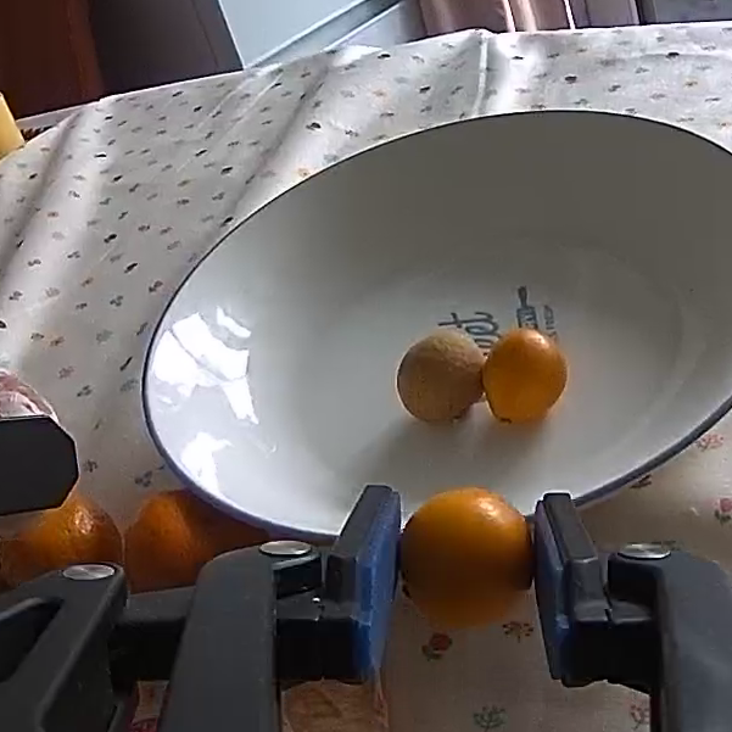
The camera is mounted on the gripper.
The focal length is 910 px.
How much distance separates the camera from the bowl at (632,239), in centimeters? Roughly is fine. 32
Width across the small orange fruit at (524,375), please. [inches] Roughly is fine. 1
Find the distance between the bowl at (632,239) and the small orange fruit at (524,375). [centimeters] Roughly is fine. 8
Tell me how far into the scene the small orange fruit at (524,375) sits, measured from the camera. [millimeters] 263
